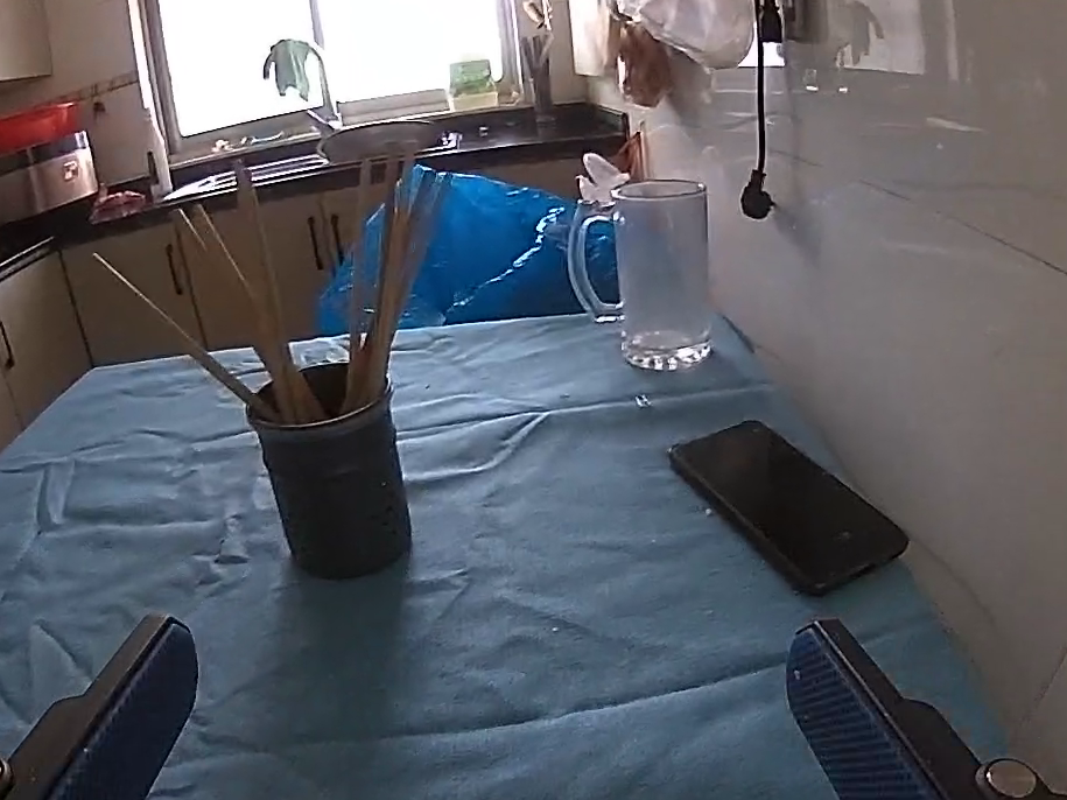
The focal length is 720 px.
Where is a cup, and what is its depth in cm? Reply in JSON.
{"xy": [662, 220], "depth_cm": 54.6}
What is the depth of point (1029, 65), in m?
0.302
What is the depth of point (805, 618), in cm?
32.5
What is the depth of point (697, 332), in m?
0.597
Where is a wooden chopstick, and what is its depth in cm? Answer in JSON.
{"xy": [247, 400], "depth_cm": 37.6}
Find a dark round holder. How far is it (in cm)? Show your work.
Location: (338, 484)
Edges: (276, 500), (401, 477)
Size in pixels = sqrt((401 - 276)**2 + (500 - 477)**2) = 127 px
True size ~ 7.0 cm
Distance = focal length * true size / size in pixels = 720 * 7.0 / 127 = 39.7 cm
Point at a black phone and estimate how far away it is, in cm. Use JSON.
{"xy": [805, 521], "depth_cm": 37.9}
